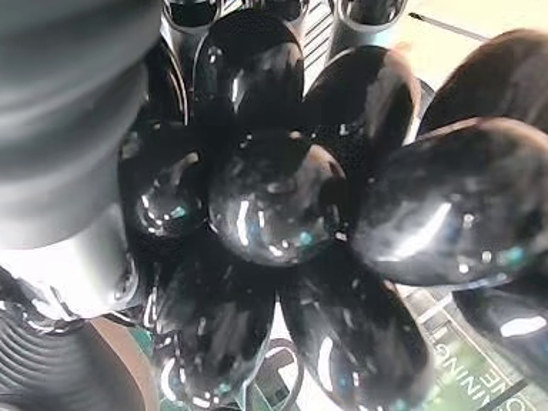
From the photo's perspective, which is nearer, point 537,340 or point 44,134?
point 44,134

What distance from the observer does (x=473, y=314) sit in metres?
0.09

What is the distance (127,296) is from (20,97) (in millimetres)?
51

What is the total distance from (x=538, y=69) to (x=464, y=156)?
0.03m

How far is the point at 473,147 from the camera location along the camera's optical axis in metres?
0.08

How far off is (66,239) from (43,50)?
35 millimetres

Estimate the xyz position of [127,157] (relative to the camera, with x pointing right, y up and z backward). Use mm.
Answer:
(-28, 9, -85)

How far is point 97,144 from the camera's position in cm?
6.2

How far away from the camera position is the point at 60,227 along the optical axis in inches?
2.80

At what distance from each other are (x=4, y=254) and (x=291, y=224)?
0.165ft

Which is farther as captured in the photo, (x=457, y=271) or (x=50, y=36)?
(x=457, y=271)

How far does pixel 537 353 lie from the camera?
3.12 inches

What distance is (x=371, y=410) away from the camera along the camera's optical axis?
0.08 meters

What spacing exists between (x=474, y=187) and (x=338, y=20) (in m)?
0.08

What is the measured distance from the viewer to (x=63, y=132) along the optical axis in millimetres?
58

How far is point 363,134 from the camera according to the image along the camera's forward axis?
0.09 m

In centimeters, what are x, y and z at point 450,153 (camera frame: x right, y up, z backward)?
(2.8, 0.8, -7.7)

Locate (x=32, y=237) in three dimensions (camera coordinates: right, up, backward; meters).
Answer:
(-0.040, -0.005, -0.070)

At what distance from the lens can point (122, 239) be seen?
83 millimetres
